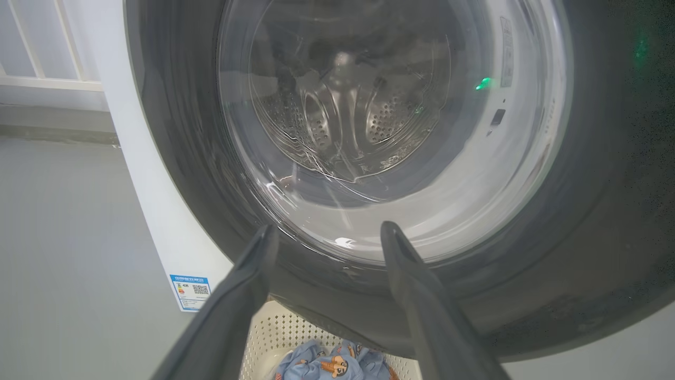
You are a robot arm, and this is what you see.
> When you look at this picture and think about how far things are from the camera, which would you say is nearer, the spot at pixel [148, 183] or the spot at pixel [57, 219]? Reply in plain English.
The spot at pixel [148, 183] is in front.
> Give the depth of the spot at pixel [605, 360] relative to the camera. (in inches) Reply in plain English.
It's 20.5in away.
> How far is the spot at pixel [359, 362] from where the picture was taken (inches)? Reply in plain English.
It's roughly 17.0in from the lens.
> Which is closer to the camera if you compare the spot at pixel [179, 235] and the spot at pixel [48, 121]? Reply in plain English.
The spot at pixel [179, 235].
> I'd like the distance from the camera to the spot at pixel [153, 365]. (in inches) Reply in plain English.
That's 17.3in.
